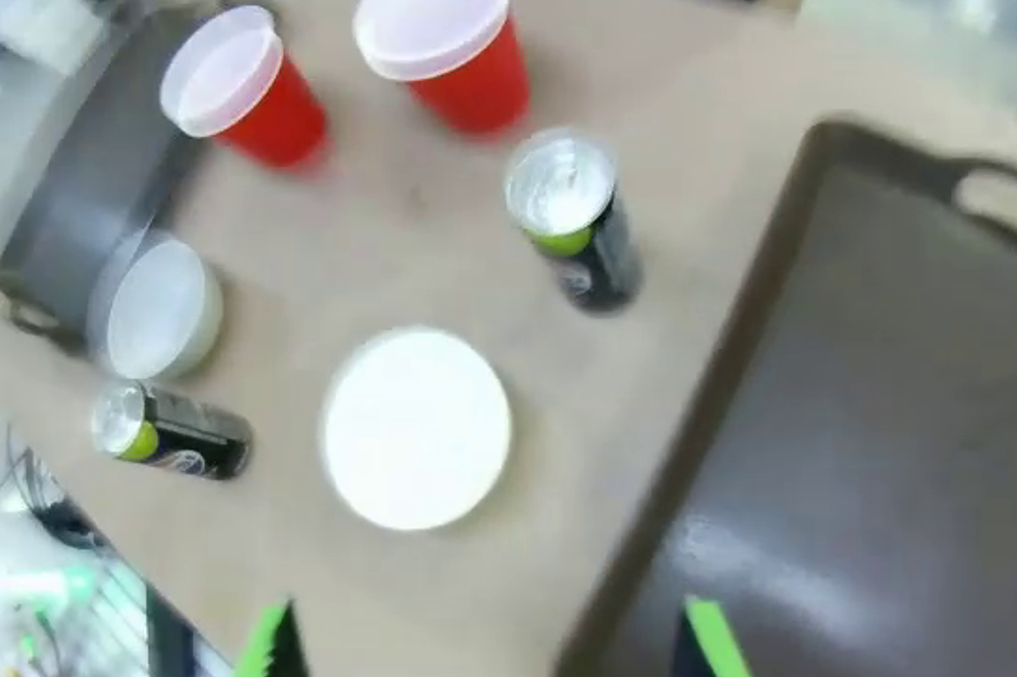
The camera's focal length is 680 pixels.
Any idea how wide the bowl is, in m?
0.116
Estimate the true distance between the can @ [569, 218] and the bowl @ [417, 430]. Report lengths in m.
0.157
